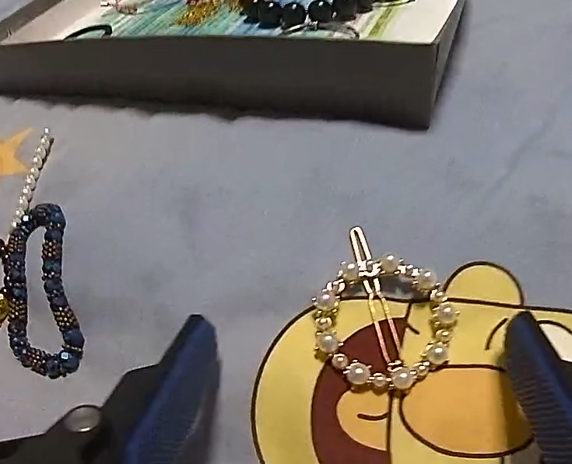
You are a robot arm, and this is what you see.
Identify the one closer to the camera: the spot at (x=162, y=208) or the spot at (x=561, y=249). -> The spot at (x=561, y=249)
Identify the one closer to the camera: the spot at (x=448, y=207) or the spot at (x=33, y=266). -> The spot at (x=448, y=207)
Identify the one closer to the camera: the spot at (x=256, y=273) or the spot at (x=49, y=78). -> The spot at (x=256, y=273)
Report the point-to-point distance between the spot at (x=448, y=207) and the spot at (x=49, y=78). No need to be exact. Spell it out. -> Nine inches
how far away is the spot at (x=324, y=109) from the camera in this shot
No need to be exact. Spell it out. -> Seven inches
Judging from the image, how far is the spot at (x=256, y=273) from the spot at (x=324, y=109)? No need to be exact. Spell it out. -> Three inches
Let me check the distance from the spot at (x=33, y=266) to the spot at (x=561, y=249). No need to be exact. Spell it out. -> Eight inches
